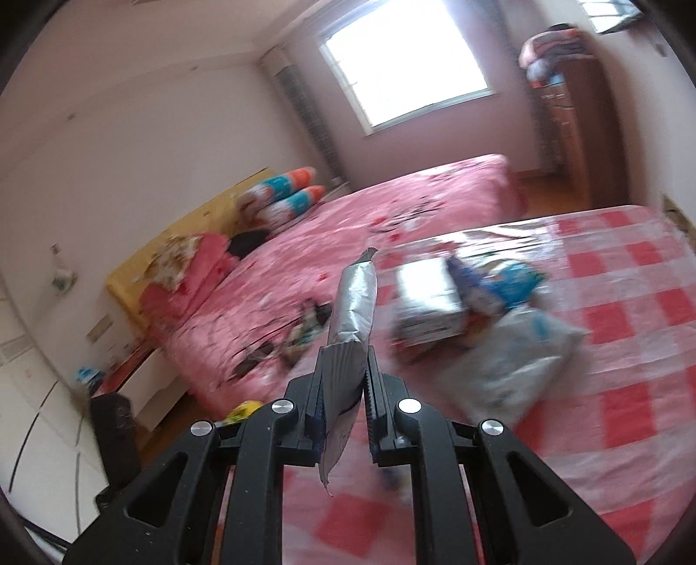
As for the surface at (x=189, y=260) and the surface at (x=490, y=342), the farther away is the surface at (x=189, y=260).
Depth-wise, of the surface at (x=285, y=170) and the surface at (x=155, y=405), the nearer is the surface at (x=155, y=405).
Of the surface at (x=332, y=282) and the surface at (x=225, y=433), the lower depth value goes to the surface at (x=225, y=433).
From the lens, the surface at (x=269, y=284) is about 1.133 metres away.
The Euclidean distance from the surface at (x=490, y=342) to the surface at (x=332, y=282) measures 0.641 metres.
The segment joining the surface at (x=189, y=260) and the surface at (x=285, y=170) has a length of 1.708 metres.
